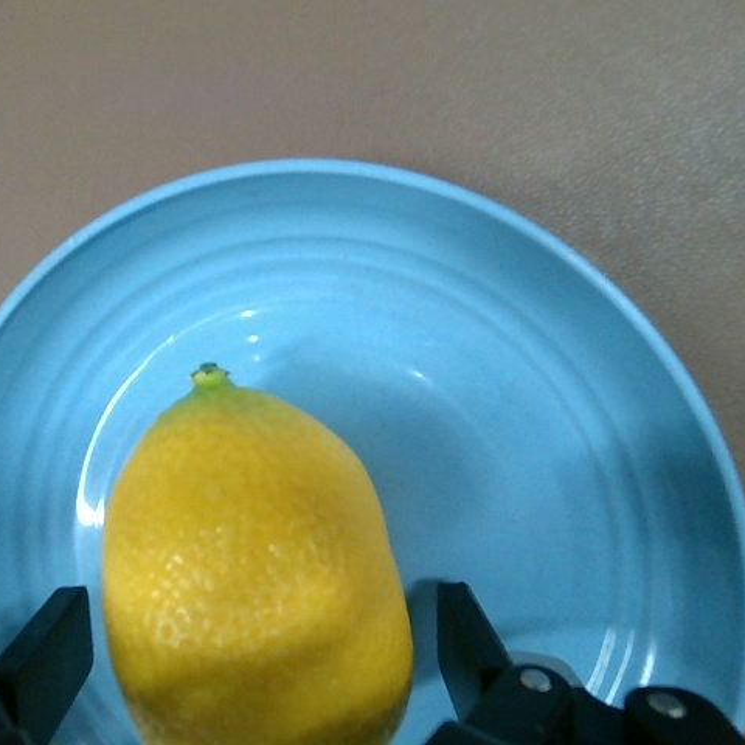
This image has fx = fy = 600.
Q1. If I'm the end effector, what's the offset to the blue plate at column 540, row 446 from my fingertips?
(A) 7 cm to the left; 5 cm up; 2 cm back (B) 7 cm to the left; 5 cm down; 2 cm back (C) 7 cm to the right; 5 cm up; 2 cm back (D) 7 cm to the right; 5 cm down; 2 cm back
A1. C

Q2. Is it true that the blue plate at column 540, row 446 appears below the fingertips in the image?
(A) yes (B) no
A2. B

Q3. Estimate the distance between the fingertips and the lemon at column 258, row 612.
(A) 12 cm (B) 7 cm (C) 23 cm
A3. B

